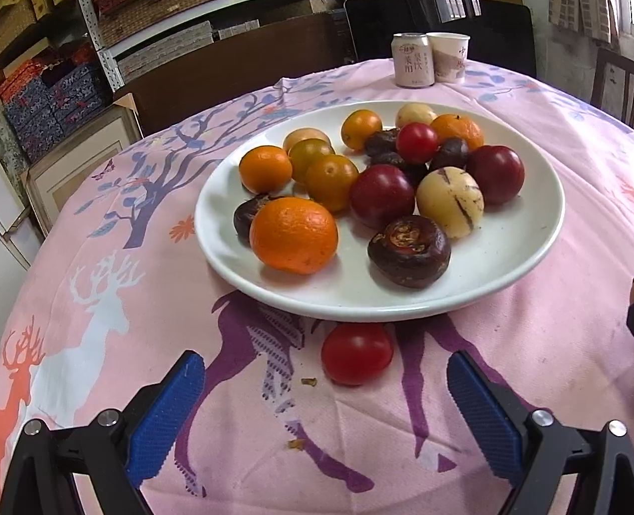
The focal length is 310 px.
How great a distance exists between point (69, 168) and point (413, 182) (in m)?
1.332

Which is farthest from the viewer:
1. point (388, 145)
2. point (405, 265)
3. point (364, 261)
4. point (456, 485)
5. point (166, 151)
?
point (166, 151)

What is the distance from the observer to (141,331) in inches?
6.99

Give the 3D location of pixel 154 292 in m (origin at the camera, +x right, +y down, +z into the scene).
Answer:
(-0.118, 0.025, 0.200)

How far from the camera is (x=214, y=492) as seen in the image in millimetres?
103

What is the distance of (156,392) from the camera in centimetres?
7.9

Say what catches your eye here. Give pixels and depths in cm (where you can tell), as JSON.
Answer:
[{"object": "white plate", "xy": [519, 251]}, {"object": "striped cream melon", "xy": [451, 201], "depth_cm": 14.9}, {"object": "drink can", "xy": [413, 60], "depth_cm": 38.2}, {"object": "pink deer-print cloth", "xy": [279, 490], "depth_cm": 10.2}, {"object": "paper cup", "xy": [449, 56], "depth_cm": 37.7}, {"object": "red tomato", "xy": [357, 354], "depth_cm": 12.2}]

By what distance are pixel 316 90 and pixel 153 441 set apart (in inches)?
20.65

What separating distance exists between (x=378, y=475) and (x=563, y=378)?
9.8cm

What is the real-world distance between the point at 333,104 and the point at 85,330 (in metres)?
0.409

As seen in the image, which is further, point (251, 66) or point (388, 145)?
point (251, 66)

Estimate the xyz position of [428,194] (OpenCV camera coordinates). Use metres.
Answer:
(0.060, -0.034, 0.157)

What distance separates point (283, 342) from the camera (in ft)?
0.502

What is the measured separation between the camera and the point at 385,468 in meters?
0.101

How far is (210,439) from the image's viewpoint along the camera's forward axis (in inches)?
4.83

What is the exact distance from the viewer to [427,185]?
15.9cm

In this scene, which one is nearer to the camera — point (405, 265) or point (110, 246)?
point (405, 265)

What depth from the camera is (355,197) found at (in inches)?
6.73
